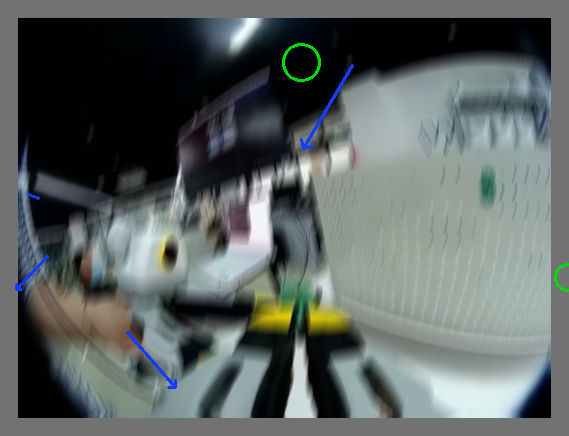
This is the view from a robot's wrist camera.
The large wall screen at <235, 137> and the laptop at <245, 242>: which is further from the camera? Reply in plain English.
The laptop is further.
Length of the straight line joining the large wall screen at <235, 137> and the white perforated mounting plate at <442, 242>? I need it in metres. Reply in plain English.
It's about 0.68 m.
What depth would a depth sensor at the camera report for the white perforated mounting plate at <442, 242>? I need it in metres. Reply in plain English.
I'd estimate 0.21 m.
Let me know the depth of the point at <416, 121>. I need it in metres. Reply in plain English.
Roughly 1.79 m.
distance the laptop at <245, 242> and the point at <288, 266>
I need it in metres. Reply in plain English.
I'd say 2.01 m.
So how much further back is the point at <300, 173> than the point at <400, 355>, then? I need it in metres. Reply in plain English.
Around 4.56 m, I think.
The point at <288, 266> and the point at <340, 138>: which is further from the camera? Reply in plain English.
The point at <340, 138>, I'd say.
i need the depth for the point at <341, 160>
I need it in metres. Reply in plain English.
I'd say 3.67 m.
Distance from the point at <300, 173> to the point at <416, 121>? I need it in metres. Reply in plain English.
Estimated: 3.31 m.
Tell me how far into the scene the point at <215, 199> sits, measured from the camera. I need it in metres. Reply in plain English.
Roughly 4.03 m.
